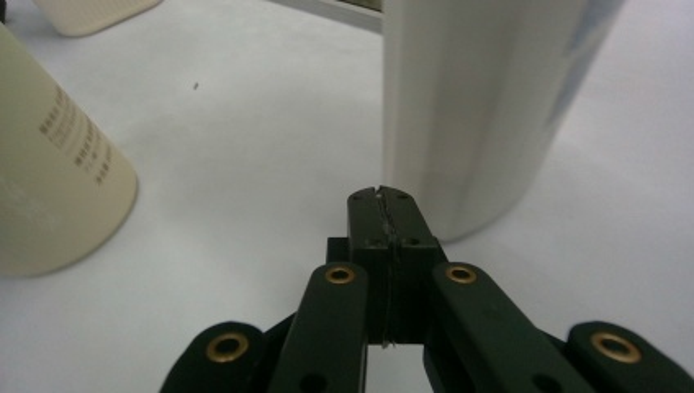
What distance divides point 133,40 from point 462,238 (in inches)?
11.68

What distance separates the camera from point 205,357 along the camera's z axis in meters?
0.054

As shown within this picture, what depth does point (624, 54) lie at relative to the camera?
216 millimetres

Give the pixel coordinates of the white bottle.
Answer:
(482, 99)

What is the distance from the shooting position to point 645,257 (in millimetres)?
146

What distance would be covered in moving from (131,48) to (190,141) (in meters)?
0.133

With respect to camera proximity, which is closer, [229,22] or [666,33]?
[666,33]

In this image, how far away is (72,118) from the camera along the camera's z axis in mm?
153

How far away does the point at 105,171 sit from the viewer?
0.168 meters

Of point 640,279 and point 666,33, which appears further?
point 666,33

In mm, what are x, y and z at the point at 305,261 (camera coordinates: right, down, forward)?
(-18, 29, 160)

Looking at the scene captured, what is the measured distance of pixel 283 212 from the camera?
0.176 m

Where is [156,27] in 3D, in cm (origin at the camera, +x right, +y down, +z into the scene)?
(-15.8, -14.1, 29.4)

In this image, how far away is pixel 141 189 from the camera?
0.194 metres

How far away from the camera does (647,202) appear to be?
0.523ft

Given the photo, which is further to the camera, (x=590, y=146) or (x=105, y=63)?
(x=105, y=63)

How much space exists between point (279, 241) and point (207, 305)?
0.134ft

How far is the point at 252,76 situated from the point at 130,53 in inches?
4.50
